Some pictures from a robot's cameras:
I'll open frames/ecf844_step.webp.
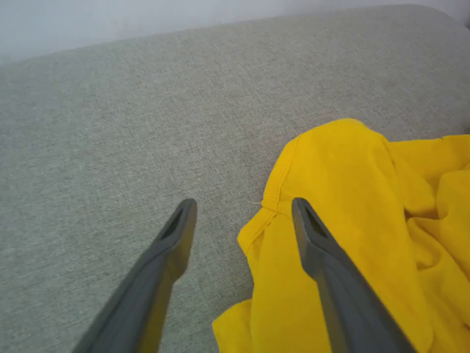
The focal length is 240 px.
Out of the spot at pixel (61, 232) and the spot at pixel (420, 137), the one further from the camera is the spot at pixel (420, 137).
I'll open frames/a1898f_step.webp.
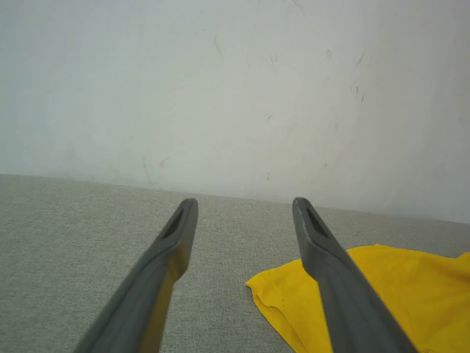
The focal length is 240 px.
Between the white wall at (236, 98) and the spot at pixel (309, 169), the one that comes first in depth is the white wall at (236, 98).
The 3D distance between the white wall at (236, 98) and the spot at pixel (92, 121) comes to 27.3 cm.
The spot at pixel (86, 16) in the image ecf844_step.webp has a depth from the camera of 33.7 cm.
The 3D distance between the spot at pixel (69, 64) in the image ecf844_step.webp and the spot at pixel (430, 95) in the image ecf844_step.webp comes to 40.1 cm.
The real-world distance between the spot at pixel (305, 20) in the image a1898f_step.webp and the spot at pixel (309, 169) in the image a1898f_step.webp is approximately 29.2 cm.
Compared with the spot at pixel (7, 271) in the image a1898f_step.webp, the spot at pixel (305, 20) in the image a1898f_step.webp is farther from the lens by 17.8 cm.
